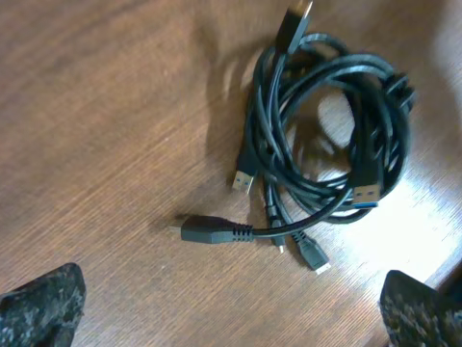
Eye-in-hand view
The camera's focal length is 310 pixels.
lateral correction for the smaller plug near 203,229 (meters; use signs: + is right) ... -0.02
the smaller plug near 203,229 along-axis offset from the gripper tips (meters) ... 0.08
